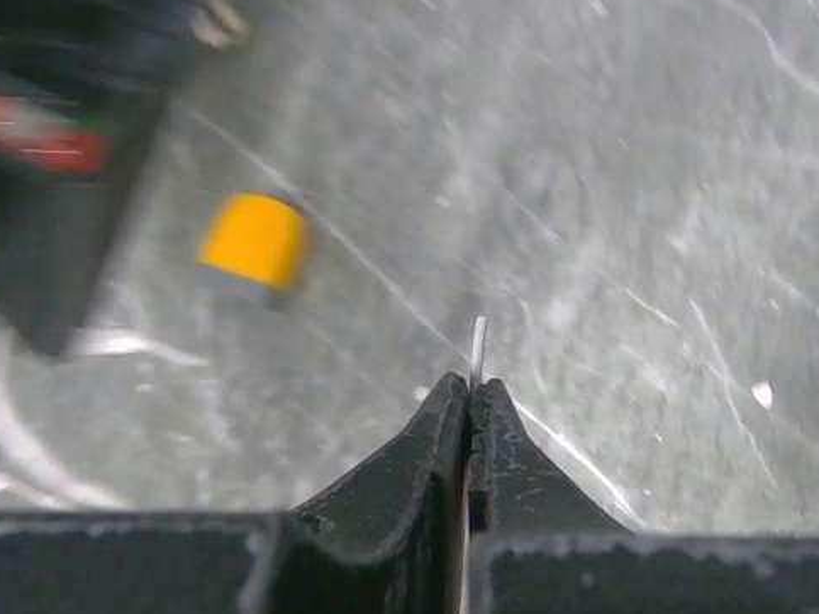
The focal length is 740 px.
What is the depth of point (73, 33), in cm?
12.5
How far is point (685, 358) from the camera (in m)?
0.344
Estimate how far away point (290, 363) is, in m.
0.366
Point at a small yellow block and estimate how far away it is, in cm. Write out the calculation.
Location: (255, 243)
Opposite edges: (215, 222), (300, 259)
Apparent span = sqrt((300 - 215)^2 + (259 - 222)^2) = 93 px
Physical span ≈ 4.6 cm
Depth = focal length * physical span / apparent span = 740 * 4.6 / 93 = 36.6 cm
